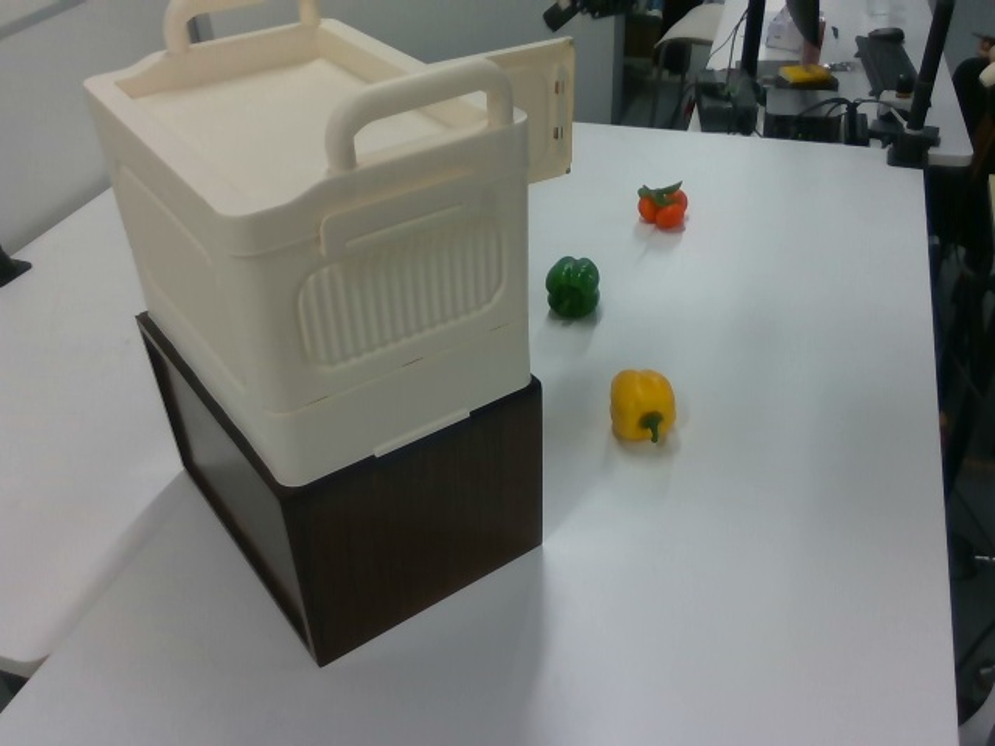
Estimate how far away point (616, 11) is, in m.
1.125
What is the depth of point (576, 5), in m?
1.097
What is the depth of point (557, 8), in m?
1.104
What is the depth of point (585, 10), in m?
1.107
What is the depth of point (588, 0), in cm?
110.1
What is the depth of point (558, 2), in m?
1.105
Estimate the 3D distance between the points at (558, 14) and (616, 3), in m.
0.071
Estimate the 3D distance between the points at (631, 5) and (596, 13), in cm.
4.5
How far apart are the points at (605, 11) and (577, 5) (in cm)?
4.1
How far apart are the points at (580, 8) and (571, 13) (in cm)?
1.2
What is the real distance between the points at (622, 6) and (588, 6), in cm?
4.6
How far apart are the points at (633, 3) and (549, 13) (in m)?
0.102
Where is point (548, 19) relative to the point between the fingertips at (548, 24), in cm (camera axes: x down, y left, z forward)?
-0.3, 0.0, -0.7
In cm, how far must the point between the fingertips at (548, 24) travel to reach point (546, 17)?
0.8
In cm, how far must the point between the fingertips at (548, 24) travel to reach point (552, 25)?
1.3
